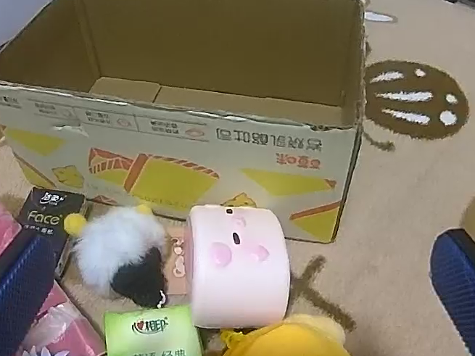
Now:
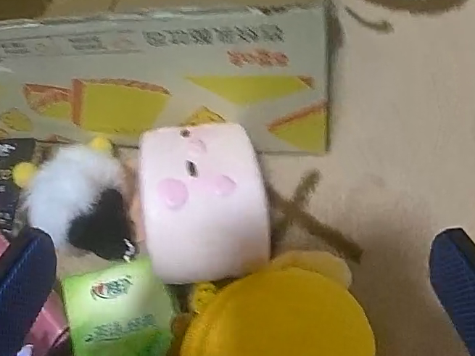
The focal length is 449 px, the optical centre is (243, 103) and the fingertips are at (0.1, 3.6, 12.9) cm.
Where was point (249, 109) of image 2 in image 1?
[280, 199]
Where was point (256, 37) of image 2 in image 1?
[301, 145]
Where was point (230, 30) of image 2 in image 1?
[284, 137]
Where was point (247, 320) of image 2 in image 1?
[269, 355]
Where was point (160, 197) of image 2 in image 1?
[210, 256]
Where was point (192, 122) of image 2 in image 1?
[230, 204]
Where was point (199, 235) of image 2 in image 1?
[236, 290]
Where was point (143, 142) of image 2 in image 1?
[194, 213]
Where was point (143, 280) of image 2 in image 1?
[178, 322]
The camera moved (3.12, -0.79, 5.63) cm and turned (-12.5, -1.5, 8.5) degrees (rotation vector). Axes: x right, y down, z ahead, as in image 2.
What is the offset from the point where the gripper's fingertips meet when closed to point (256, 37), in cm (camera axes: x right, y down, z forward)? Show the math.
Same point in image 1: (301, 145)
Lens distortion: small
Corrected for the turn = (301, 145) rotated by (12.5, 1.5, -8.5) degrees = (312, 37)
Disparity in x = 312 - 256 = 56 px
Pixels from centre = 312 - 243 = 69 px
Depth = (focal length · move right - pixels from centre · move ahead) / disparity = (449 · 3.12 - 69 · 5.63) / 56 = (1400.88 - 388.47) / 56 = 1012.41 / 56 = 18.1 cm
Right of the camera = (x - centre x) · depth / focal length = (256 - 243) · 18.1 / 449 = 0.5 cm
Down from the camera = (y - centre y) · depth / focal length = (37 - 103) · 18.1 / 449 = -2.7 cm
From the fingertips = (right, down, depth) - fingertips = (0.5, -2.7, 18.1) - (0.1, 3.6, 12.9) = (0.4, -6.3, 5.2) cm
If I closed now, would that point be between the fingertips? no
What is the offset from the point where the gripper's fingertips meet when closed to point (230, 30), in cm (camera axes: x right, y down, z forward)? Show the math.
Same point in image 1: (284, 137)
Lens distortion: small
Corrected for the turn = (284, 137) rotated by (12.5, 1.5, -8.5) degrees = (294, 31)
Disparity in x = 294 - 230 = 64 px
Pixels from centre = 294 - 243 = 51 px
Depth = (focal length · move right - pixels from centre · move ahead) / disparity = (449 · 3.12 - 51 · 5.63) / 64 = (1400.88 - 287.13) / 64 = 1113.75 / 64 = 17.4 cm
Right of the camera = (x - centre x) · depth / focal length = (230 - 243) · 17.4 / 449 = -0.5 cm
Down from the camera = (y - centre y) · depth / focal length = (30 - 103) · 17.4 / 449 = -2.8 cm
From the fingertips = (right, down, depth) - fingertips = (-0.5, -2.8, 17.4) - (0.1, 3.6, 12.9) = (-0.6, -6.4, 4.5) cm
If I closed now, would that point be between the fingertips? no
